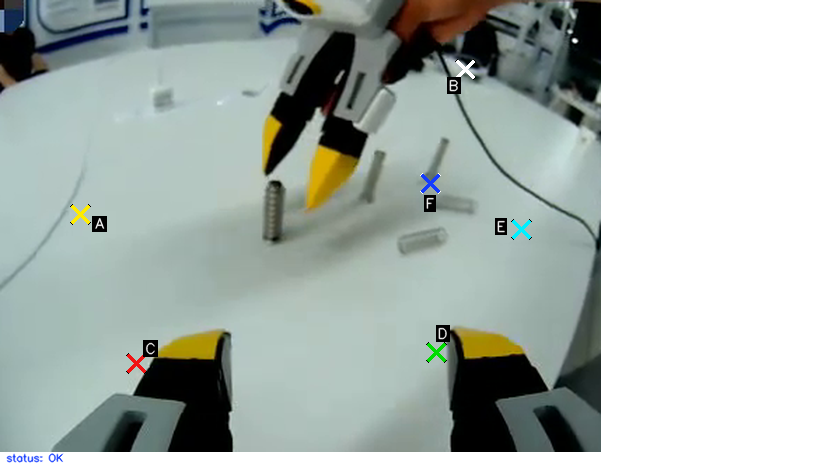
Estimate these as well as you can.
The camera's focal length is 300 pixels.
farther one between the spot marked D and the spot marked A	the spot marked A
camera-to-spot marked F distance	14.0 inches
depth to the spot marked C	6.3 inches
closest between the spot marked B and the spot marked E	the spot marked E
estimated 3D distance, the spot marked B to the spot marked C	52.0 inches
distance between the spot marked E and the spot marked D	9.2 inches
